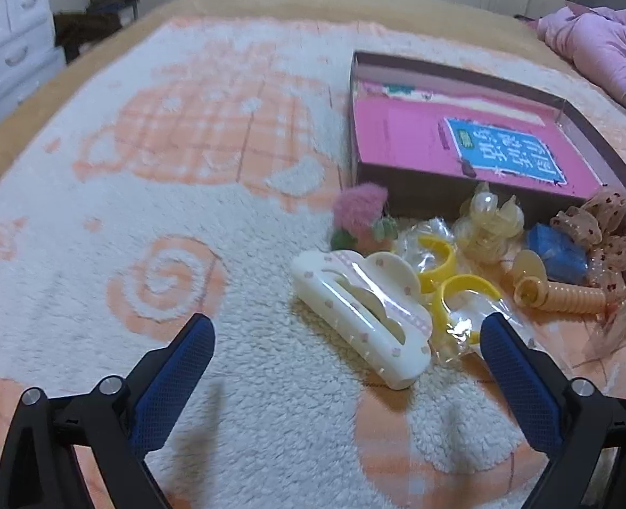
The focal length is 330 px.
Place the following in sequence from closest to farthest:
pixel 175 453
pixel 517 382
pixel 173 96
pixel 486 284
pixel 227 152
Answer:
pixel 517 382 < pixel 175 453 < pixel 486 284 < pixel 227 152 < pixel 173 96

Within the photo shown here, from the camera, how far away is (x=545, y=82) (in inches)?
17.49

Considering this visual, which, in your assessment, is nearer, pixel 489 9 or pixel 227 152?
pixel 227 152

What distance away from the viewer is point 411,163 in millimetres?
246

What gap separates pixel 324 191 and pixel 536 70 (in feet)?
2.12

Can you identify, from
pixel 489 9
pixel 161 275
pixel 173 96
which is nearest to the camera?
pixel 161 275

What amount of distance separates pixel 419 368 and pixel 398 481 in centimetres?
5.3

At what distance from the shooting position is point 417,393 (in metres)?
0.14

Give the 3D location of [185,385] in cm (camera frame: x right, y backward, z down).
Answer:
(-4.0, -9.0, 4.0)

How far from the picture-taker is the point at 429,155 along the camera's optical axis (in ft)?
0.84

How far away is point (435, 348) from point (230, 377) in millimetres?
94

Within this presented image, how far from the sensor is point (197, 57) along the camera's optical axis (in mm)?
381

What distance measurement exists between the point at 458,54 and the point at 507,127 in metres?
0.25

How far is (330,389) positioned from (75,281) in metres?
0.16

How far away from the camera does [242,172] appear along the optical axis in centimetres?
22.9

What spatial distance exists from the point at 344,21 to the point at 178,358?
69.3 cm

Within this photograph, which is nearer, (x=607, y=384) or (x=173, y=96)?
(x=607, y=384)

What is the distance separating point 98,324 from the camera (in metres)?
0.15

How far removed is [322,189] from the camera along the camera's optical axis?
0.730 feet

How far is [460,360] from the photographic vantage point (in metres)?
0.14

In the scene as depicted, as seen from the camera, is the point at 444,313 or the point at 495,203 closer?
the point at 444,313

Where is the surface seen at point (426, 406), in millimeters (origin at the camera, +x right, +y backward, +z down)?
(49, -131, 70)

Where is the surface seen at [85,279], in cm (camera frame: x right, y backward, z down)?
(-13.8, -16.4, 1.8)
